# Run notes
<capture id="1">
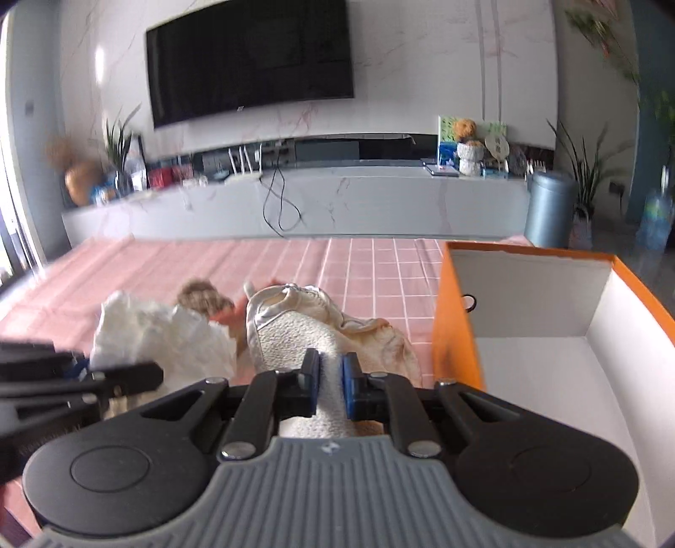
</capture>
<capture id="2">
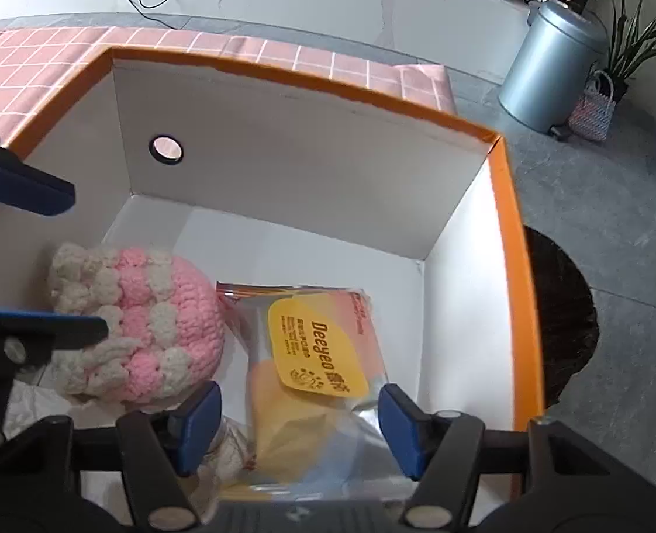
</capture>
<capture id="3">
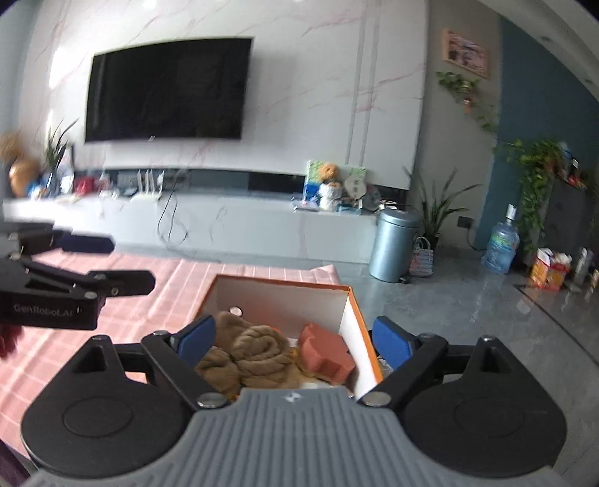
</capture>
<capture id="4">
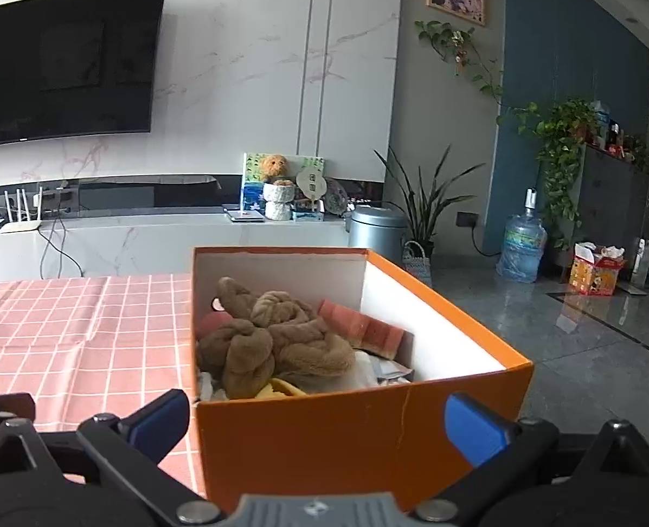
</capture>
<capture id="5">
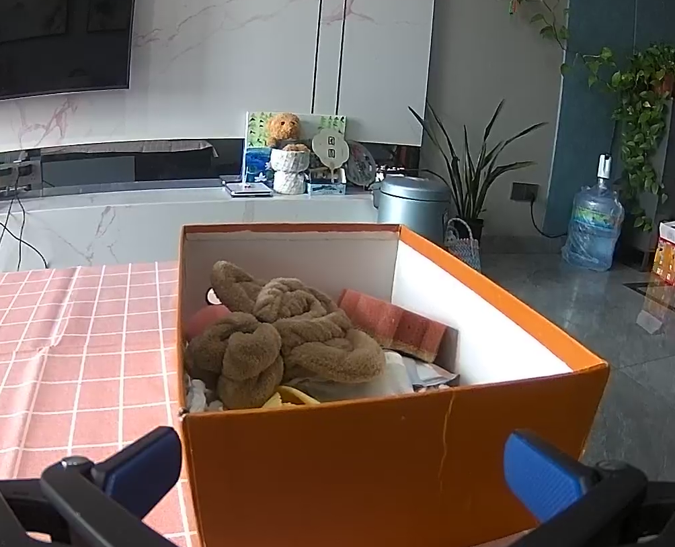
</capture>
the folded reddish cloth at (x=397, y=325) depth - 36.9 cm
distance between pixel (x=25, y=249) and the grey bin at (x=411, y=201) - 129.2 cm
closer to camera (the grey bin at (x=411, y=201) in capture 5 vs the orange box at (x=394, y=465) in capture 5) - the orange box
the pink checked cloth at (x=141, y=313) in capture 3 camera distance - 46.1 cm
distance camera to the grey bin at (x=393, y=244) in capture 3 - 151.4 cm
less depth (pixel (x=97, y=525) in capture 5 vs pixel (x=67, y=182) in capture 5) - pixel (x=97, y=525) in capture 5
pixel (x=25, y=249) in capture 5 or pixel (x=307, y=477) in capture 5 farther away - pixel (x=25, y=249) in capture 5
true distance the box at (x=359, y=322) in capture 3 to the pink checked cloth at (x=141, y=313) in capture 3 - 38.8 cm
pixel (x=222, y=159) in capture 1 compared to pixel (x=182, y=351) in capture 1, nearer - pixel (x=182, y=351) in capture 1
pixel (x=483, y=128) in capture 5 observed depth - 212.9 cm
